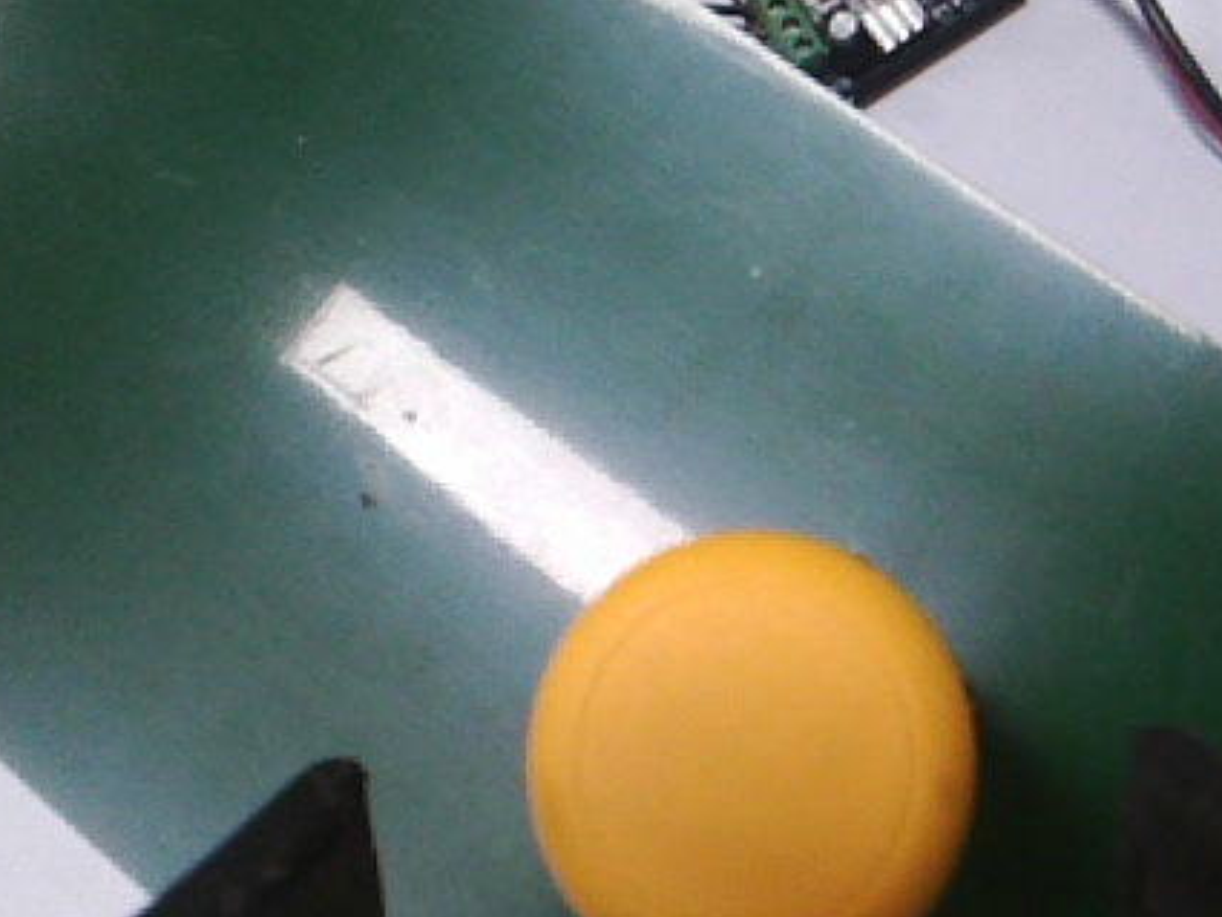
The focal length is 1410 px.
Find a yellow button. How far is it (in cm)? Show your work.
Pixel: (754, 734)
Edge pixels: (530, 767), (973, 767)
Apparent size = 973 - 530 = 443 px
True size ≈ 4.0 cm
Distance from the camera = focal length · true size / apparent size = 1410 · 4.0 / 443 = 12.7 cm
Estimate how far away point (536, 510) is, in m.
0.200
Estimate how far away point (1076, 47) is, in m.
0.282
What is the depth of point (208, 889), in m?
0.091
